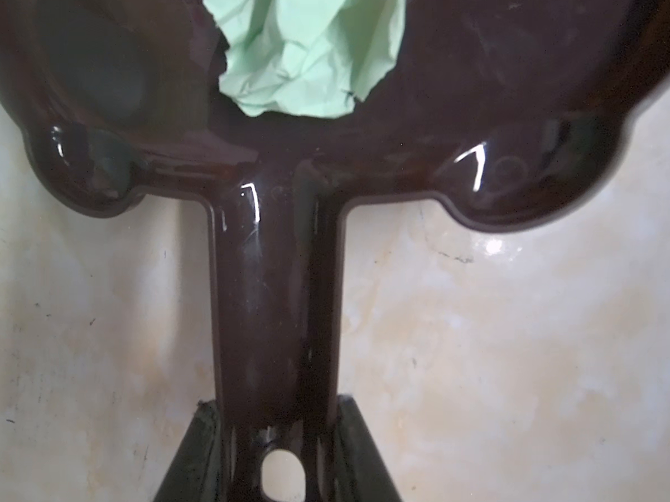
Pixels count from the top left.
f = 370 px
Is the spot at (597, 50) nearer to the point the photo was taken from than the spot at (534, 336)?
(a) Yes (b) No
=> a
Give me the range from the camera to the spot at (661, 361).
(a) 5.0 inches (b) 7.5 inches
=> a
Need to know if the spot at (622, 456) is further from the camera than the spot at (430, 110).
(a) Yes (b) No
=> a
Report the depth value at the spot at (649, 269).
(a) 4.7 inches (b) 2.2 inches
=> a
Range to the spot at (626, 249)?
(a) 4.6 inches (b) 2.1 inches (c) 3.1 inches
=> a
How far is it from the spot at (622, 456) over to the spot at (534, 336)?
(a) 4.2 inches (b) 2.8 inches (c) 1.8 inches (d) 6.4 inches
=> c
